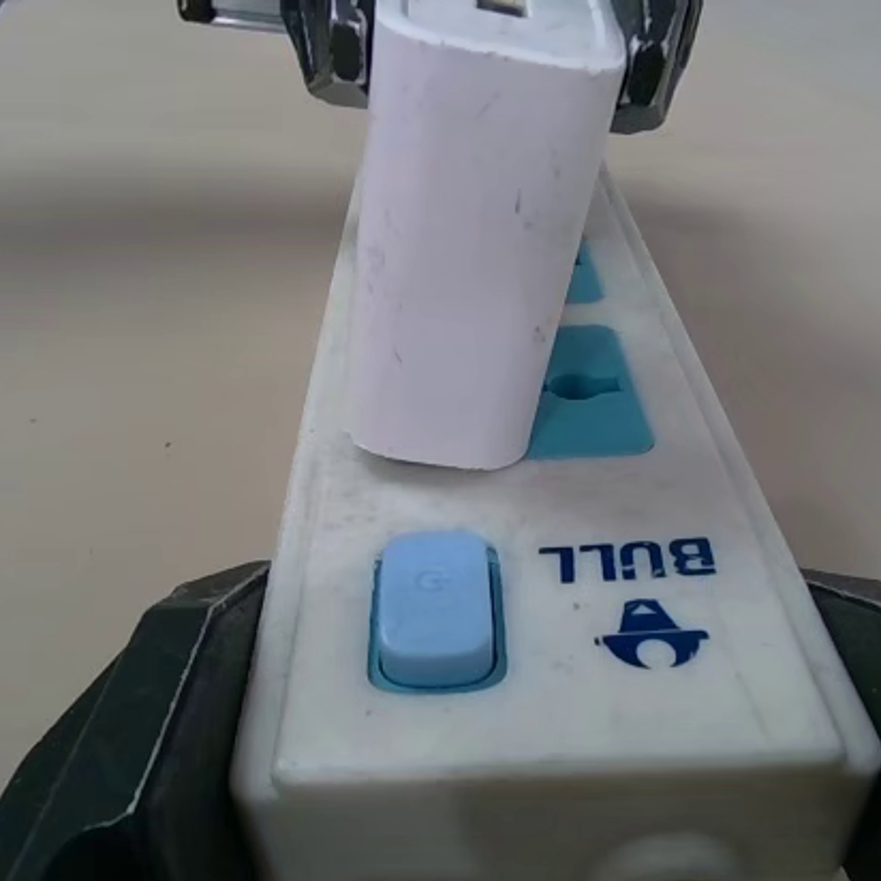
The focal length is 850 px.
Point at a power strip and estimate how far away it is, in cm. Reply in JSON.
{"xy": [663, 728], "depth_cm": 7.0}
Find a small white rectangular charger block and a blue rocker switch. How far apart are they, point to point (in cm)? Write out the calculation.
Small white rectangular charger block: at (492, 101), depth ≈ 7.2 cm
Blue rocker switch: at (435, 578), depth ≈ 7.9 cm
Offset in the image plane ≈ 4.1 cm
Depth offset = 7.9 − 7.2 = 0.7 cm
Distance = √(offset in the image plane² + depth offset²) = √(4.1² + 0.7²) = 4.2 cm
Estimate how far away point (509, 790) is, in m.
0.068
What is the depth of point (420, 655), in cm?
7.3
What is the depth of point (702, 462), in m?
0.097
